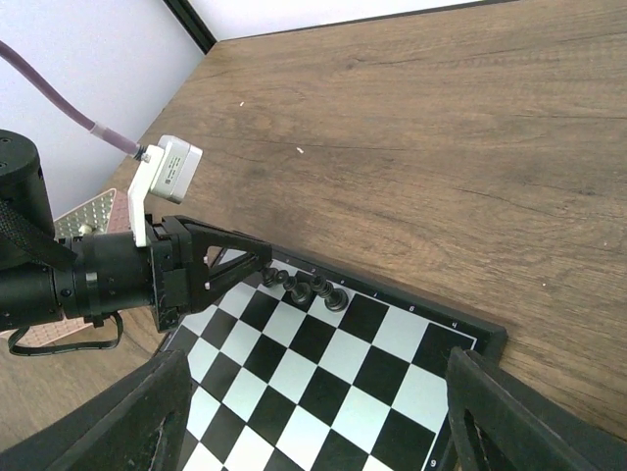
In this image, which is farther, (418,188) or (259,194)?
(259,194)

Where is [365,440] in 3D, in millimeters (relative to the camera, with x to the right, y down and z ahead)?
(35, 133, 248)

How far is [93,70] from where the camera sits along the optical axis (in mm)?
671

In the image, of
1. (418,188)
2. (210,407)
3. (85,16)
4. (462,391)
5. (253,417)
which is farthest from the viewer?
(85,16)

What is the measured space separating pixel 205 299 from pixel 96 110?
0.58 m

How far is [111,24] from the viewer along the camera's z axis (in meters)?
0.68

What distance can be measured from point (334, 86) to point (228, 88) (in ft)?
0.73

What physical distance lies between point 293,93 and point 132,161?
31.7 centimetres

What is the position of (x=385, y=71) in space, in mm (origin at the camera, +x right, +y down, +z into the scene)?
(90, -200, 464)

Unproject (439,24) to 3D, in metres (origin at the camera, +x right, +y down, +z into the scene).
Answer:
(0.157, -0.259, 0.465)

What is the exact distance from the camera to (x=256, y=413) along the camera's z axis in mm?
292

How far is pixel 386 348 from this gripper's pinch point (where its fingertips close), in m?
0.19

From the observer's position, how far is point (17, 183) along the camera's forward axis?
19.2 cm

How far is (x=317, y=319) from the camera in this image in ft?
1.02

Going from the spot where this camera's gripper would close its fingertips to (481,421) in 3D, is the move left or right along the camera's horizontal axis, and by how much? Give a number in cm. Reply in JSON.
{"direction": "right", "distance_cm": 3.3}

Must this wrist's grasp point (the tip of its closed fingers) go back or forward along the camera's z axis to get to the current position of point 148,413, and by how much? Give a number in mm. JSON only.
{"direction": "back", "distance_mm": 22}

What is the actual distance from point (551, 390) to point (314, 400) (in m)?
0.15

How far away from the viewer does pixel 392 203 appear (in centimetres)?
35.7

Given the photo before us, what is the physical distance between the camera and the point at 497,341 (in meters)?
0.24

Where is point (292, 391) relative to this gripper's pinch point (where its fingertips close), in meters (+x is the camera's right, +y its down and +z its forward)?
(-0.016, 0.083, 0.193)

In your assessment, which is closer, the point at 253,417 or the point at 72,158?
the point at 253,417

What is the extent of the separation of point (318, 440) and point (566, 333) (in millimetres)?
177

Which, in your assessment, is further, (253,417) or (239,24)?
(239,24)

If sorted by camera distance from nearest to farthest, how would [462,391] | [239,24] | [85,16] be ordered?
[462,391] → [85,16] → [239,24]

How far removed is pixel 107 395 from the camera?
6.8 centimetres

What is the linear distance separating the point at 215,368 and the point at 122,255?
13.4 cm

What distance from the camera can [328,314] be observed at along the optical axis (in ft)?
1.01
